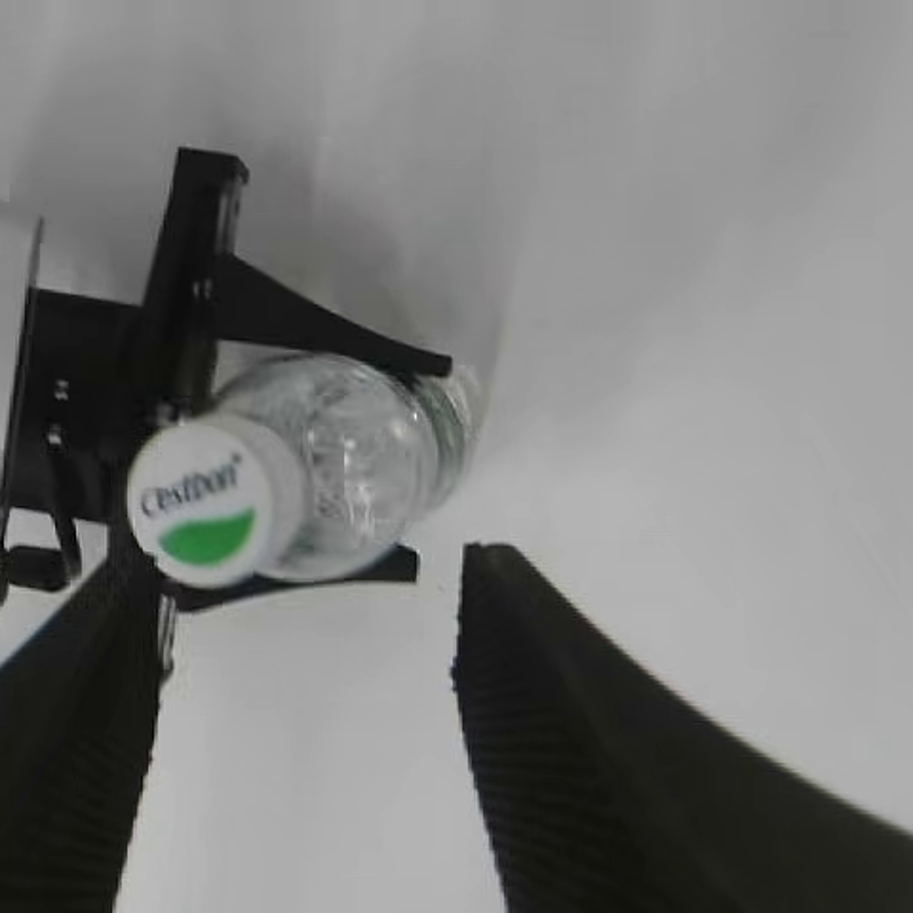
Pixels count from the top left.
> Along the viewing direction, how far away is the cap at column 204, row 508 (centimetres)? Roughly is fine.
17
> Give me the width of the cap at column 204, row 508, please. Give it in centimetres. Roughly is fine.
4
